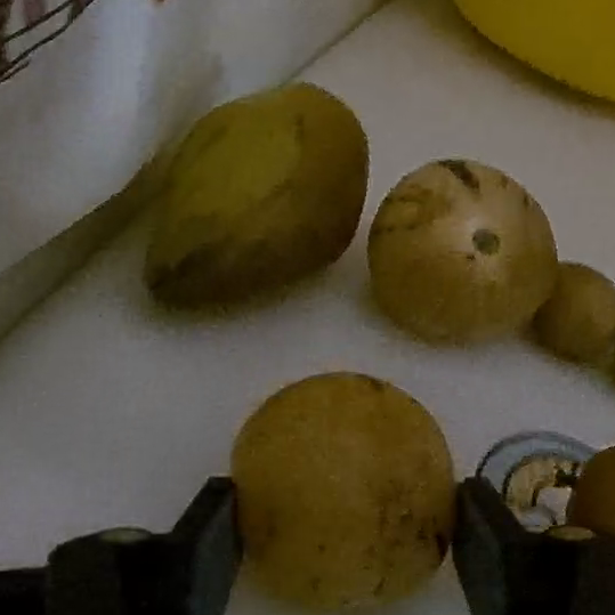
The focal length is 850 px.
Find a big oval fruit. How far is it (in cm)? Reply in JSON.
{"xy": [260, 200], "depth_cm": 19.7}
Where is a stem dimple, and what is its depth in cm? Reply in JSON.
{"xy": [486, 241], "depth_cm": 21.5}
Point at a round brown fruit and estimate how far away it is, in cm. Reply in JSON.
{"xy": [342, 508], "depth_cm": 14.0}
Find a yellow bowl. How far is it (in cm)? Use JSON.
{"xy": [603, 17], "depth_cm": 32.8}
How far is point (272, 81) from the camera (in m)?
0.298
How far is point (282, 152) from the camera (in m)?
0.201
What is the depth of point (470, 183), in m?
0.219
